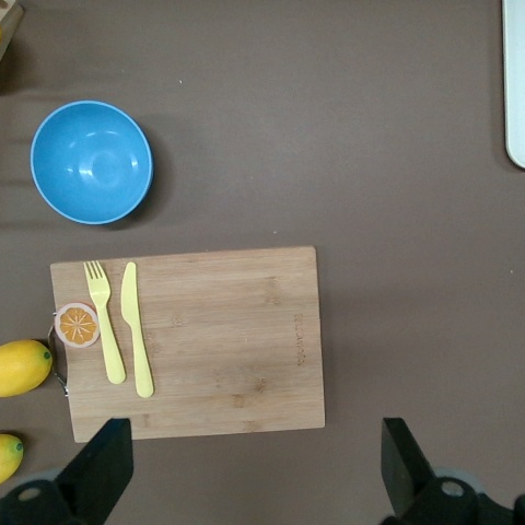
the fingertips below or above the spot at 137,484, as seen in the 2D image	above
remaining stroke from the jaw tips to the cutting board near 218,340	36.7 centimetres
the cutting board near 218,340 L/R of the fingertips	left
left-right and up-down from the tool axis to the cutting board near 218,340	left: 7.4 centimetres / down: 6.3 centimetres
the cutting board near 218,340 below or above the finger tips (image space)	above
